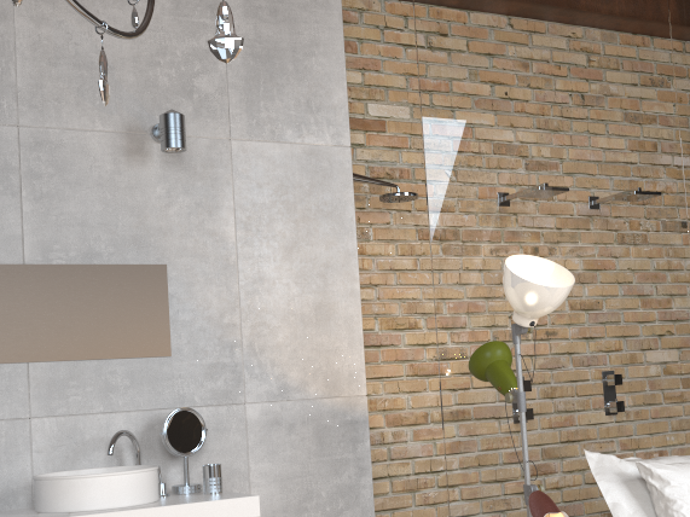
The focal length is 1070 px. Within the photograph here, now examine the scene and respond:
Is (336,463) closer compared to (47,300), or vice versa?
(47,300)

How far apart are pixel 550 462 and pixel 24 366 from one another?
6.99 ft

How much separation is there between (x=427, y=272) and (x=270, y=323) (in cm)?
118

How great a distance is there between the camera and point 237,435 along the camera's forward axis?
4472 millimetres

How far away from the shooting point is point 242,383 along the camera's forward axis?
14.8 ft

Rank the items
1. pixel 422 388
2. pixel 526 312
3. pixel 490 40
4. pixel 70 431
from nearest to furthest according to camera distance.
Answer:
pixel 526 312 → pixel 70 431 → pixel 490 40 → pixel 422 388

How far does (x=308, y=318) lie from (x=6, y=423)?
132cm

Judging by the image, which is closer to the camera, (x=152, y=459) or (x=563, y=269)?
(x=563, y=269)

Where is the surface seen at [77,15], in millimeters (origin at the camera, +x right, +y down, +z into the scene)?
(-1070, -976, 4442)

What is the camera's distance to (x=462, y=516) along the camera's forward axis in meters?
4.16

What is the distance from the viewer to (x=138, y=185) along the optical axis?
445 cm

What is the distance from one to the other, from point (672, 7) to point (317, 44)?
170 cm

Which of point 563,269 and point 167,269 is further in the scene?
point 167,269

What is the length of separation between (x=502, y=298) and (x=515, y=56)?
106cm

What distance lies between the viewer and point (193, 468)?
4.37 metres

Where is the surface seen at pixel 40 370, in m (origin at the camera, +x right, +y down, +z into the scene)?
(-1.16, 0.43, 4.17)

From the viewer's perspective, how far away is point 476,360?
410 cm

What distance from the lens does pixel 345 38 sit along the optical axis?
548cm

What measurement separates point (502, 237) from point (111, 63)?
1748 millimetres

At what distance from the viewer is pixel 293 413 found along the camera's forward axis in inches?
181

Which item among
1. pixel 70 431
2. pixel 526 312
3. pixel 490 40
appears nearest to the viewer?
pixel 526 312

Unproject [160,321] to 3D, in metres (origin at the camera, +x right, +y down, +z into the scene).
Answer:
(-0.75, 0.26, 4.39)

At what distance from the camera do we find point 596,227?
4.67 m
